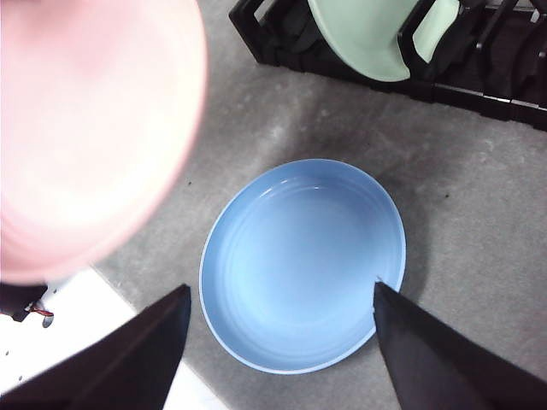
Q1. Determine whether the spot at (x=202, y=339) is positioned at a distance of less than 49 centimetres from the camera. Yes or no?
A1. yes

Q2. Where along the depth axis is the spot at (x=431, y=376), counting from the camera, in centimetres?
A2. about 8.3 centimetres

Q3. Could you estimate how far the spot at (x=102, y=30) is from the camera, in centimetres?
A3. about 24.2 centimetres

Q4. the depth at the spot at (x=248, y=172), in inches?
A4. about 17.8 inches

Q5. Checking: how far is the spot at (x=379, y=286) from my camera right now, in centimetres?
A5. about 11.8 centimetres

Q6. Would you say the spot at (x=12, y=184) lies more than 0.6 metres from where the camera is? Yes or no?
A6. no

